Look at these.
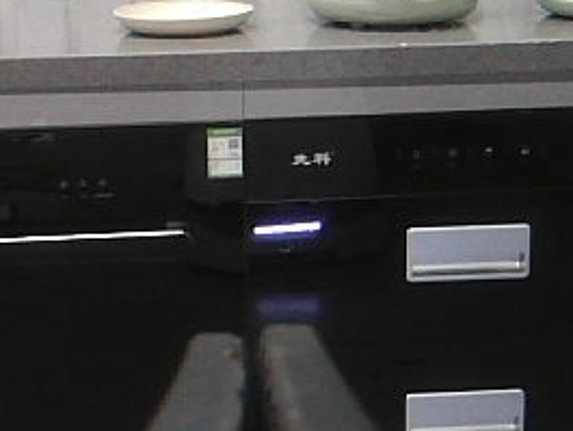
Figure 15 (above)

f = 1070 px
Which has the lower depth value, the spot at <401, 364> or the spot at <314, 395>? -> The spot at <314, 395>.
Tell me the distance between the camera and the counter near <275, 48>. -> 1.30 m.
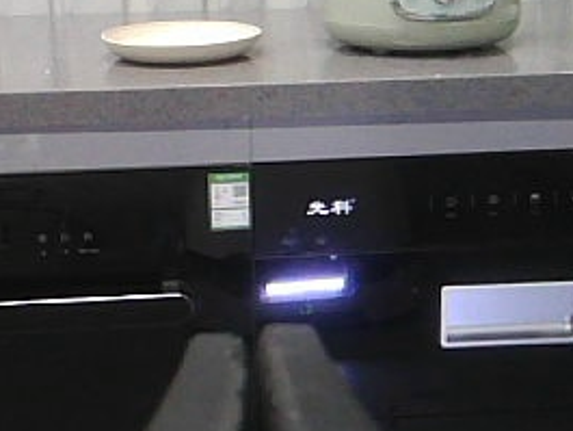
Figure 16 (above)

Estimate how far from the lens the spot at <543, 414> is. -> 1.27 m.
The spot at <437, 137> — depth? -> 1.15 m.
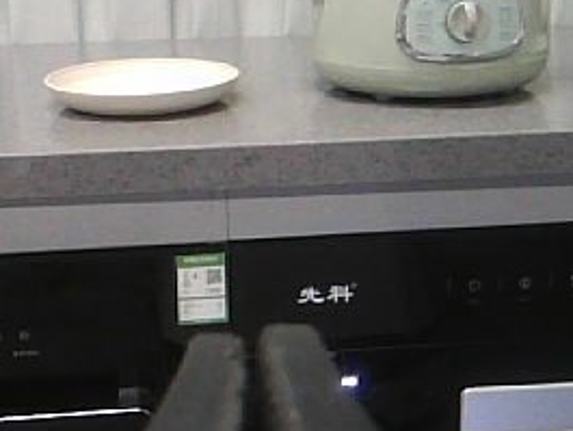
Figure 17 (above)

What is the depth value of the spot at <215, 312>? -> 0.94 m.
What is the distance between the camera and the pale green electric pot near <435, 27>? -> 0.97 m.
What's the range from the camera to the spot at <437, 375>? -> 0.99 m.
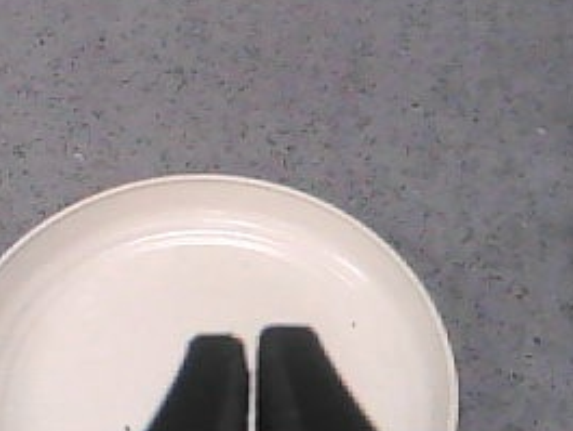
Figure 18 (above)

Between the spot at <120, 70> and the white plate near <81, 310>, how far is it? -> 0.16 m.
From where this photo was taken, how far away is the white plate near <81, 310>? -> 0.44 m.
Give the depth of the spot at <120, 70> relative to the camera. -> 0.55 m.
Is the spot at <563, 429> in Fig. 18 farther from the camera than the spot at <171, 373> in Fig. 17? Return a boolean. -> False
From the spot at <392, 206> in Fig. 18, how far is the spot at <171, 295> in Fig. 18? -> 0.12 m.
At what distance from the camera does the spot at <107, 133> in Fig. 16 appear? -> 1.11 m.
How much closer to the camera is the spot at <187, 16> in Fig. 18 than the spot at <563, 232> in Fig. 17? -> 0.38 m.
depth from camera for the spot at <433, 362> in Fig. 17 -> 0.98 m.
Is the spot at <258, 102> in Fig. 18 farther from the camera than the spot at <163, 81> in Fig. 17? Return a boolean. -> False
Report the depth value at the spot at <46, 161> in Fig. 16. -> 1.11 m.
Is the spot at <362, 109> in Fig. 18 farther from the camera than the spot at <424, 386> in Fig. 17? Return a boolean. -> False
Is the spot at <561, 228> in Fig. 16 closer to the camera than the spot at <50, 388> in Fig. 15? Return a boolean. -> True
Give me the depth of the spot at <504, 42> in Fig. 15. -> 1.31 m.
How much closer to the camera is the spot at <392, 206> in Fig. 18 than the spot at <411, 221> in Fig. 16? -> 0.68 m.
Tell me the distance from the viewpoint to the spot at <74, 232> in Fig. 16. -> 1.14 m.
